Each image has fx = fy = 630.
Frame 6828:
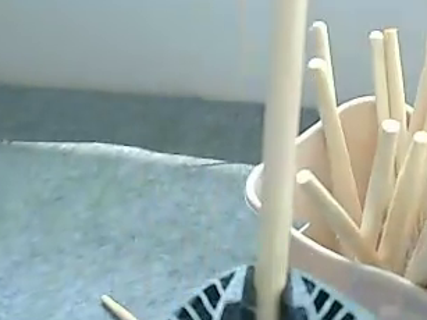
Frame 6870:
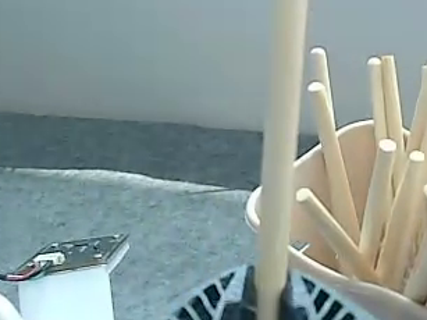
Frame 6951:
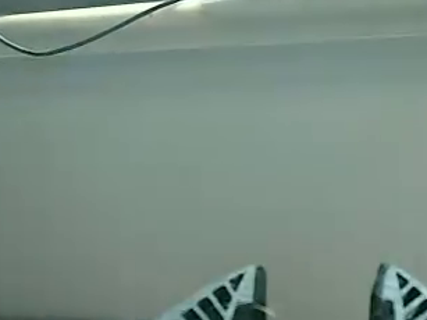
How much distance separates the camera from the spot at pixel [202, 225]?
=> About 0.484 m.
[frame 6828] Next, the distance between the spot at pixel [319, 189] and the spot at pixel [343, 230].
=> About 0.016 m apart.
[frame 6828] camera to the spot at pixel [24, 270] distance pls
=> About 0.443 m.
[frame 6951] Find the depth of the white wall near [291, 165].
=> 0.431 m or so.
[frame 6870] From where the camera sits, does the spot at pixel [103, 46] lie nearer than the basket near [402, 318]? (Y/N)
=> N
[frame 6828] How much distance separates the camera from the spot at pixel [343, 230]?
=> Close to 0.169 m.
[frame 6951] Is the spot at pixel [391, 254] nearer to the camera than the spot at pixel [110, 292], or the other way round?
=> The spot at pixel [391, 254] is closest.
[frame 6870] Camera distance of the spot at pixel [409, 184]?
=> I'd estimate 0.160 m.
